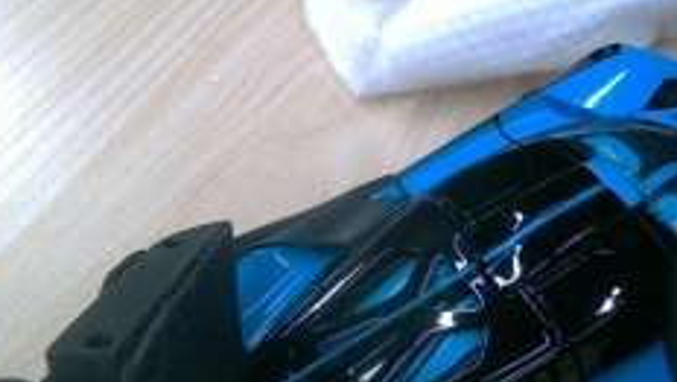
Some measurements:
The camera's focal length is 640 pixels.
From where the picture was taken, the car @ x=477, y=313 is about 3.2 in away.
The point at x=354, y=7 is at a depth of 7.3 in.
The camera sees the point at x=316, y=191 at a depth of 6.0 in.
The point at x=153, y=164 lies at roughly 6.3 in from the camera.
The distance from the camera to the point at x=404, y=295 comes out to 3.3 in.
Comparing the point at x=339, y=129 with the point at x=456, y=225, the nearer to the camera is the point at x=456, y=225.
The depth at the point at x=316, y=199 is 5.9 in.
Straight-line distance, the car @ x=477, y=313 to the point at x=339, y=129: 3.5 in.
